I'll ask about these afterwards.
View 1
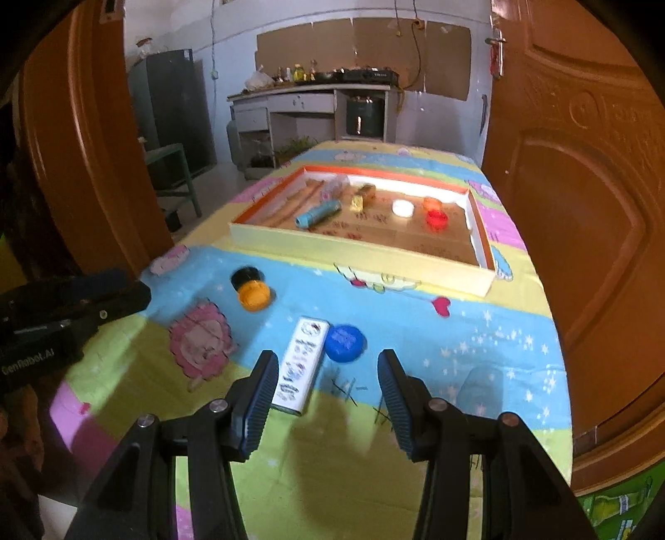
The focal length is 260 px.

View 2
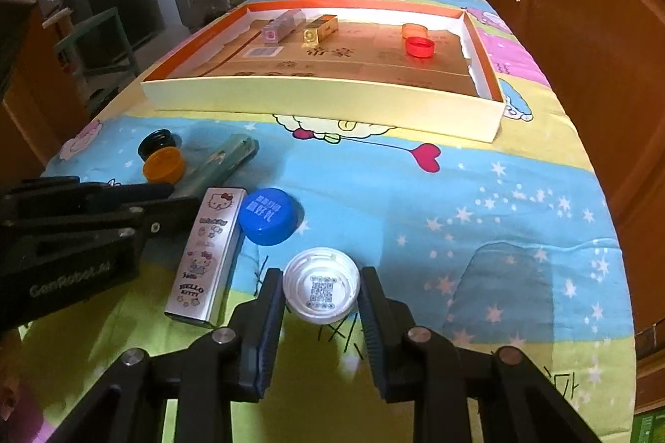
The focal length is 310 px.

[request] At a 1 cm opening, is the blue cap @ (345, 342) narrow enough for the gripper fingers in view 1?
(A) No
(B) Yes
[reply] A
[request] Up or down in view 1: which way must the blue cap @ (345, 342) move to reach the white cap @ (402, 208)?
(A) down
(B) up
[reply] B
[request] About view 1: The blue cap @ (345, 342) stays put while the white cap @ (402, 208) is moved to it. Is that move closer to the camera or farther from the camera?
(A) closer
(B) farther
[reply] A
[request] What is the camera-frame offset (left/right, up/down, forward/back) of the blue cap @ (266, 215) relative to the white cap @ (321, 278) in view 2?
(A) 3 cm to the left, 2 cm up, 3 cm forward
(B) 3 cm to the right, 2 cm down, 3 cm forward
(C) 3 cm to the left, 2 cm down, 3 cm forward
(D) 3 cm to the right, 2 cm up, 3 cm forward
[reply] A
